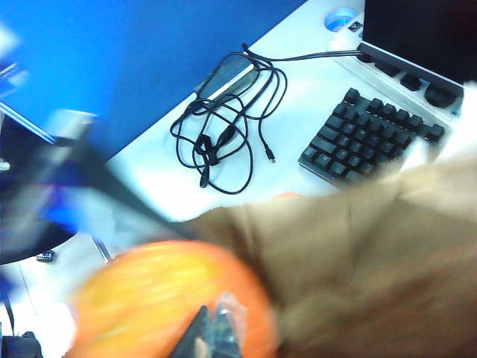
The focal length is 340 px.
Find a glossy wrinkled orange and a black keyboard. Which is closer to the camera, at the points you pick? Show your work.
Glossy wrinkled orange: pixel (136, 307), depth ≈ 9.7 cm
Black keyboard: pixel (365, 133), depth ≈ 47.7 cm
Depths: 9.7 < 47.7
Closer: glossy wrinkled orange
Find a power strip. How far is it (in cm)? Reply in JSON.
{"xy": [346, 39], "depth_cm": 56.0}
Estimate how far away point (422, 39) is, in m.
0.348
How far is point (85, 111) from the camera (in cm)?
52.4
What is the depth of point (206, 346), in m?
0.082
